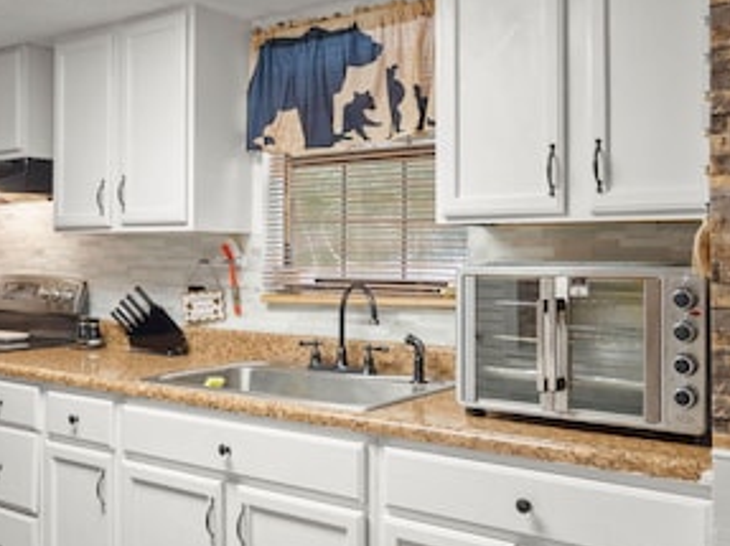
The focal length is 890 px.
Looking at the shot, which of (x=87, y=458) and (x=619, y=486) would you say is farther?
(x=87, y=458)

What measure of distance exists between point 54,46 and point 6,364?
53.1 inches

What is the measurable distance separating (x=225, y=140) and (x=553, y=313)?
5.16ft

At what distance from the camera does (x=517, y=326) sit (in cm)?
221

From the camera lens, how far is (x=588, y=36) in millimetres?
2215

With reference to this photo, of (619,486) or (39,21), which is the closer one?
(619,486)

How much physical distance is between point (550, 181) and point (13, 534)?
2270 mm

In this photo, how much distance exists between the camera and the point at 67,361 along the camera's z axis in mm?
3252

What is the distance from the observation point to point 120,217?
3.31 meters

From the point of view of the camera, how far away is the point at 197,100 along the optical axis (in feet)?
10.2

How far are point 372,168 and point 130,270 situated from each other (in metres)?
1.26

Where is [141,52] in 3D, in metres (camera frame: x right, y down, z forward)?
(-0.83, -0.82, 3.23)

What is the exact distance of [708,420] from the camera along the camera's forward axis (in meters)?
1.94

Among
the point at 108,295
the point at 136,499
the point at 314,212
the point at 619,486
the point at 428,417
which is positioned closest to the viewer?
the point at 619,486

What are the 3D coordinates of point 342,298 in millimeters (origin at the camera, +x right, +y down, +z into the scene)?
(-83, 87, 3016)

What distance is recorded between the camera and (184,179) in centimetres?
312

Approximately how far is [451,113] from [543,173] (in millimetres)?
322

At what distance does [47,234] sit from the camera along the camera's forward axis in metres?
4.10

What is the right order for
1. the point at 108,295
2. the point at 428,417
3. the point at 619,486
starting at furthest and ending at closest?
the point at 108,295 → the point at 428,417 → the point at 619,486

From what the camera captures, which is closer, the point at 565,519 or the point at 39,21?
the point at 565,519

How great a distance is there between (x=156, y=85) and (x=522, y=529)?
2056 mm

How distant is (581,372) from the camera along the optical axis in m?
2.11

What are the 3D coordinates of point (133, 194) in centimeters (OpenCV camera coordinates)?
(-87, -29, 327)
